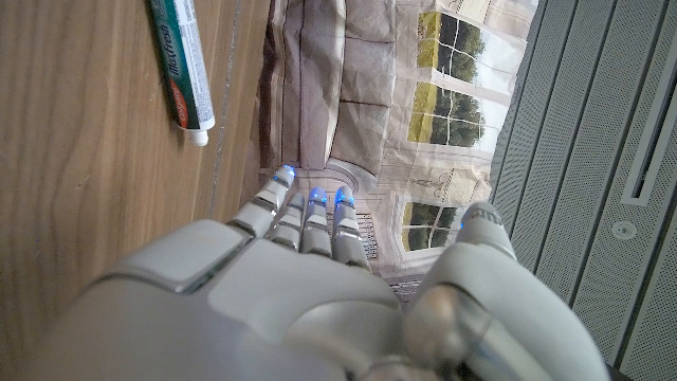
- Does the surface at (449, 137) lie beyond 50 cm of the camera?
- Yes.
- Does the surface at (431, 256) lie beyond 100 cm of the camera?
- No.
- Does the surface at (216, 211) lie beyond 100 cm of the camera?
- No.
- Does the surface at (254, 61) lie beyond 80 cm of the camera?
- No.
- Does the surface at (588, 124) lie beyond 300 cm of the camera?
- No.
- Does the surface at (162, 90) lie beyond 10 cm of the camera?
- Yes.
